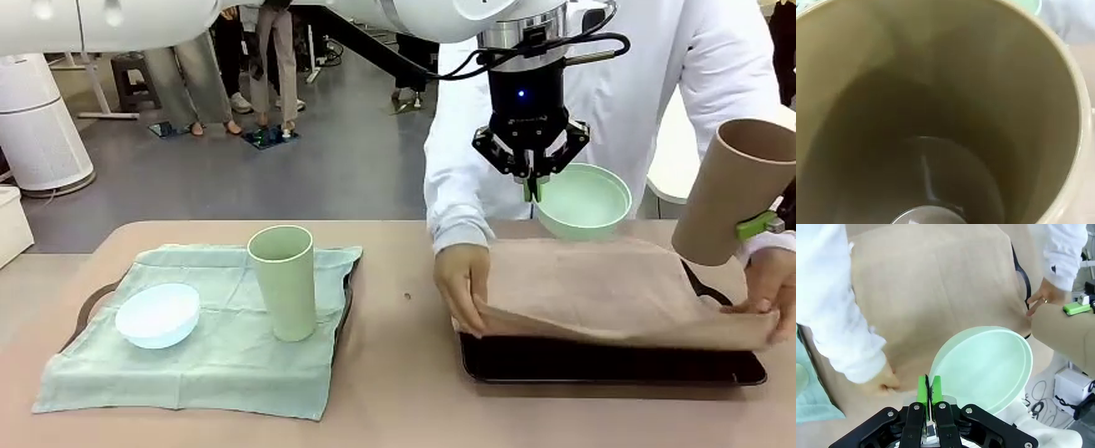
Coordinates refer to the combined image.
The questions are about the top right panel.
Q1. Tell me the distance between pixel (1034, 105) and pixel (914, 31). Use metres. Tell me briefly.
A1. The direct distance between pixel (1034, 105) and pixel (914, 31) works out to 0.049 m.

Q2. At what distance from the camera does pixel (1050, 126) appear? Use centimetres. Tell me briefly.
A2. Seen from the camera, pixel (1050, 126) lies at a depth of 9.4 cm.

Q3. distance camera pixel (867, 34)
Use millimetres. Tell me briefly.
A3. The distance between the lens and pixel (867, 34) is 113 mm.

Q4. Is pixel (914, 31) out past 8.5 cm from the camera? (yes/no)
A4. Yes

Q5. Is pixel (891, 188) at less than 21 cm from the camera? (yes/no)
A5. Yes

